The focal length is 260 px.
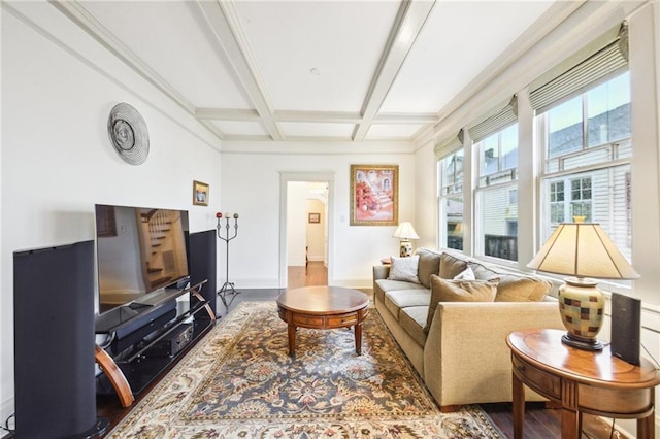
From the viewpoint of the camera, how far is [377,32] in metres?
2.23

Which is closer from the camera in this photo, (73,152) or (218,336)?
(73,152)

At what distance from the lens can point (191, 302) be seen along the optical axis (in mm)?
3322

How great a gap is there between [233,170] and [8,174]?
3604 millimetres

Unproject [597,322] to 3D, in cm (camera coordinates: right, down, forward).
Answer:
(132, 50, 130)

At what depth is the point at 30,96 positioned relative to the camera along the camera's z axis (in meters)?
1.74

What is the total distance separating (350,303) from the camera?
258 cm

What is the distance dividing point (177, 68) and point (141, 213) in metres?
1.60

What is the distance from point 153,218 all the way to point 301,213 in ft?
18.9

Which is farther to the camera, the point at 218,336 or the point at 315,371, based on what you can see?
the point at 218,336

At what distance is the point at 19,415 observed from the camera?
1392 millimetres

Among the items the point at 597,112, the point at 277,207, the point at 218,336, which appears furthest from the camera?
the point at 277,207

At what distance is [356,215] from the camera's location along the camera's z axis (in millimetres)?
5285

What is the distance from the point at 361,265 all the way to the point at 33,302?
4.49 meters

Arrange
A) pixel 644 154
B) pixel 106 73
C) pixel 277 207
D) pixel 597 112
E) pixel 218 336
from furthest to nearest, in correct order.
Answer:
pixel 277 207
pixel 218 336
pixel 106 73
pixel 597 112
pixel 644 154

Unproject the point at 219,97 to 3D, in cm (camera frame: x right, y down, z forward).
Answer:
(-146, -161, 349)

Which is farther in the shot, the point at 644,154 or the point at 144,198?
the point at 144,198

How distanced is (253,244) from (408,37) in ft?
13.8

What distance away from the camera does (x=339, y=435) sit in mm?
1587

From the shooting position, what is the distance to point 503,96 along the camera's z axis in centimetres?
278

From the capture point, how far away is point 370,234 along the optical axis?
5309 mm

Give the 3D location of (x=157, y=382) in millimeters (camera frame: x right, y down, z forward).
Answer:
(-1372, 1298, 2102)

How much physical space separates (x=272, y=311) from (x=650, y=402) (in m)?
3.41
